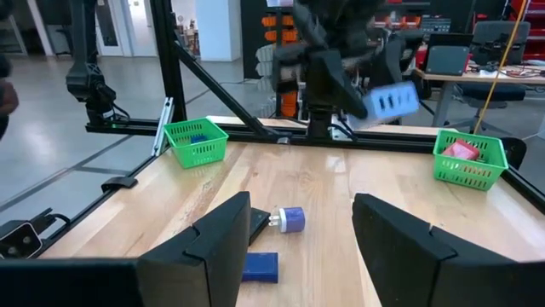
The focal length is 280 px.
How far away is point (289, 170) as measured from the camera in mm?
567

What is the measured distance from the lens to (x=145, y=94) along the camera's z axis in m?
3.663

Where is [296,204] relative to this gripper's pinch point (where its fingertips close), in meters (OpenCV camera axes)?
(0.027, 0.064, 0.356)

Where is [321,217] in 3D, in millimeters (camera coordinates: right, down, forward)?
(74, 98, 432)

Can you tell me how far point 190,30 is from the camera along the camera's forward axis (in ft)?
16.768

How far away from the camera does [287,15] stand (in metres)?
2.445

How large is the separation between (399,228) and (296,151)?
0.579 m

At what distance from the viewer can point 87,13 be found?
64.4 centimetres

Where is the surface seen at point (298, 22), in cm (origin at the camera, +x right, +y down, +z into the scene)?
(3.1, -16.9, 34.9)

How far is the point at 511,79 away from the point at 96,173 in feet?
10.047

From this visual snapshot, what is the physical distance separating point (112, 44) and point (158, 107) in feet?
9.690

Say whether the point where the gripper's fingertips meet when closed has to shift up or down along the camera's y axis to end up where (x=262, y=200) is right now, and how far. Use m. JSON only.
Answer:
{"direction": "down", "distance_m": 0.059}

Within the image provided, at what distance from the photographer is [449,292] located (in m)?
0.055

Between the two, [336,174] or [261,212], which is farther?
[336,174]

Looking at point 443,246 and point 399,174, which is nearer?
point 443,246

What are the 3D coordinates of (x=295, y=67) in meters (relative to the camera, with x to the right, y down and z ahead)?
(0.024, -0.097, 0.304)

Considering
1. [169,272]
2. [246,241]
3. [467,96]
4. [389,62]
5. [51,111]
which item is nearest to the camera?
[169,272]

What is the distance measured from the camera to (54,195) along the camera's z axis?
1.895 meters

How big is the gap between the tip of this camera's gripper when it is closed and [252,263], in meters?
0.250

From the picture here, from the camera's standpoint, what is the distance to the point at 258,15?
4194 millimetres

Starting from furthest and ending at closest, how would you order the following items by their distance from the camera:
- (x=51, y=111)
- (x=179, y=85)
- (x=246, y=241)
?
(x=51, y=111), (x=179, y=85), (x=246, y=241)

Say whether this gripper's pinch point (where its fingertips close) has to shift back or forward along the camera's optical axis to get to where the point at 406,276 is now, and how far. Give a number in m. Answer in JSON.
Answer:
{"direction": "back", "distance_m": 0.040}

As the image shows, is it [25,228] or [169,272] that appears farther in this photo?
[25,228]

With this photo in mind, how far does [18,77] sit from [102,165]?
4699 millimetres

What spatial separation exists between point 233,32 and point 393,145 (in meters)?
4.992

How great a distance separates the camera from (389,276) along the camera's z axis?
0.255 ft

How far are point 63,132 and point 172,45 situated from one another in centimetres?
307.8
